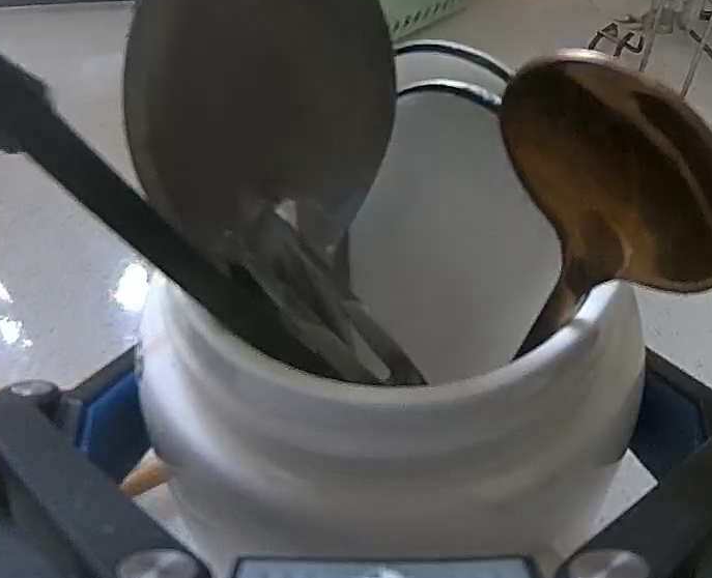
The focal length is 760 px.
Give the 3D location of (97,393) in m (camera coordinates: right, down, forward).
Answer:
(-0.036, 0.016, 0.103)

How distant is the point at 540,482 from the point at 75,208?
9.69 inches

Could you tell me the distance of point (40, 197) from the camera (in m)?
0.292

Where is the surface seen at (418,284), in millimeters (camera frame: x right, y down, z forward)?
(8, -1, 92)

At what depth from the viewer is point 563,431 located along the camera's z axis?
8.5cm

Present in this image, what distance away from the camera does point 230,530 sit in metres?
0.094

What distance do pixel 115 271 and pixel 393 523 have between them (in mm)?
204

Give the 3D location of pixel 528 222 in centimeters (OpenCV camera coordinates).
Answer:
(2.0, -0.8, 8.8)

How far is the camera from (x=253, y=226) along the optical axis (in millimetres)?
85

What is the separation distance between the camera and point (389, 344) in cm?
8.9

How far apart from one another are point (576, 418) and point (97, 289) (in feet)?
0.684

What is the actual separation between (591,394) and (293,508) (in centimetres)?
3.7

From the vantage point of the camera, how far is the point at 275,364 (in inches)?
3.17

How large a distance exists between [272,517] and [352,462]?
0.014 metres

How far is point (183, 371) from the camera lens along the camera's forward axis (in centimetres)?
8.8

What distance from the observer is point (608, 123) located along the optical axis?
7.4cm

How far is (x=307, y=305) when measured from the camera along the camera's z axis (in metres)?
0.086

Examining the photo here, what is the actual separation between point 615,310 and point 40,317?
0.703ft
